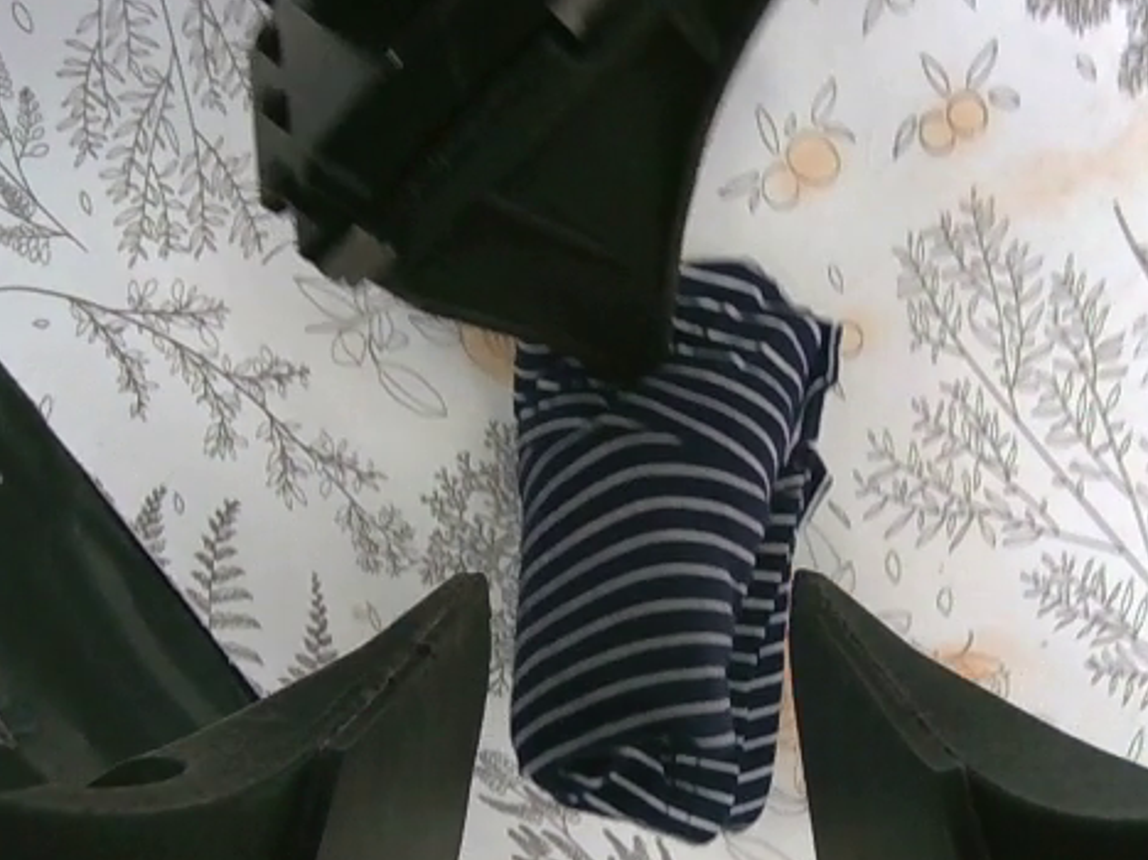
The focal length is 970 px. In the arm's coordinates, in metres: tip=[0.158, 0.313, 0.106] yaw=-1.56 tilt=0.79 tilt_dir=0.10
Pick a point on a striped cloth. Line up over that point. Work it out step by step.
Striped cloth: at (672, 487)
Where the gripper would land: (660, 554)
Offset right in the picture: about 0.002 m
Offset up in the picture: about 0.012 m
Picture right, in the arm's axes = (cos(yaw), sin(yaw)) = (cos(-1.56), sin(-1.56)) = (0.011, -1.000)
Picture up, in the arm's axes = (-sin(yaw), cos(yaw)) = (1.000, 0.011)
Move = offset right * picture right + offset up * picture up = 0.002 * (0.011, -1.000) + 0.012 * (1.000, 0.011) = (0.012, -0.002) m
Goal = tip + move = (0.158, 0.313) + (0.012, -0.002) = (0.170, 0.311) m
Distance to move = sqrt(0.012^2 + (-0.002)^2) = 0.012 m
Already lined up (within 0.02 m)? 0.012 < 0.02, so yes
